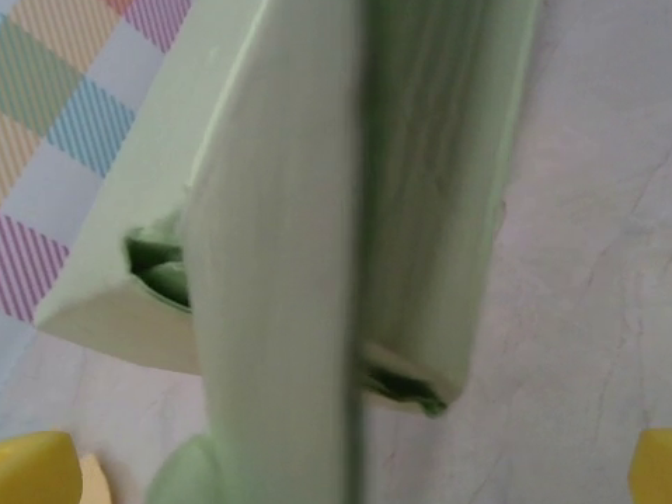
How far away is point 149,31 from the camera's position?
26.16 inches

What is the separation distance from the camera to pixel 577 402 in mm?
197

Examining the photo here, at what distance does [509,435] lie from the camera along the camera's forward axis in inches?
8.13

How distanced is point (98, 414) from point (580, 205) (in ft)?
1.140

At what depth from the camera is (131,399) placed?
380mm

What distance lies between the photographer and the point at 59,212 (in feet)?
1.940

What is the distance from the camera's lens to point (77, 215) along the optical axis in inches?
23.82

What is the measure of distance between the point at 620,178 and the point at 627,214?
0.061 feet

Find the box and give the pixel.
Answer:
(317, 195)

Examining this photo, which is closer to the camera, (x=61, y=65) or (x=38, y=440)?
(x=38, y=440)

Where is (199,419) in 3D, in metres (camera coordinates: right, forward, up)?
(-0.080, 0.325, -0.098)

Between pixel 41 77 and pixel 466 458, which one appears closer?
pixel 466 458

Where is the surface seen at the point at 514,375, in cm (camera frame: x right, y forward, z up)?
(7.1, 21.7, -4.9)

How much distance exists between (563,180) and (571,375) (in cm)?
9.2

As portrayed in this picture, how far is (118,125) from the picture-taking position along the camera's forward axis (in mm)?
638

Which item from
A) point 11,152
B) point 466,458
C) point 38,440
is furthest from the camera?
point 11,152

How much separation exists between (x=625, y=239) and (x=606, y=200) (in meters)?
0.022

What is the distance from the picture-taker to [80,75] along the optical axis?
0.608 meters
